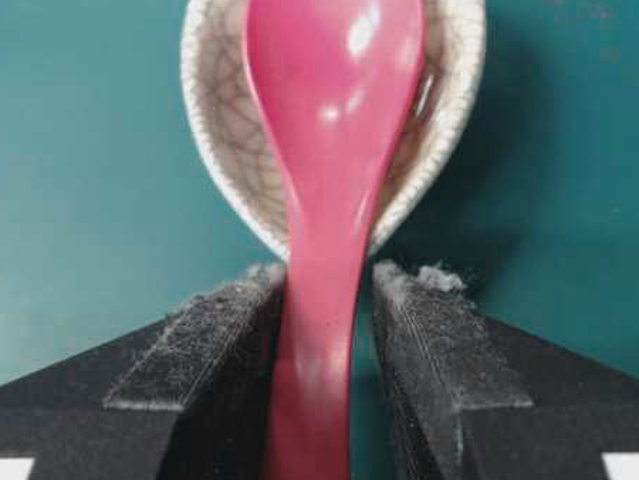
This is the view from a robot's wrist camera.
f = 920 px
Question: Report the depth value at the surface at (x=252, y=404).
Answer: 13.1cm

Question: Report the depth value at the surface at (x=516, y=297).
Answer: 18.2cm

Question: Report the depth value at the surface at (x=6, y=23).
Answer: 24.0cm

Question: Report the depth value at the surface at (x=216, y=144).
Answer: 17.8cm

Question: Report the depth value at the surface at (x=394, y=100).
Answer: 17.4cm

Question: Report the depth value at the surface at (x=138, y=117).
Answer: 21.8cm

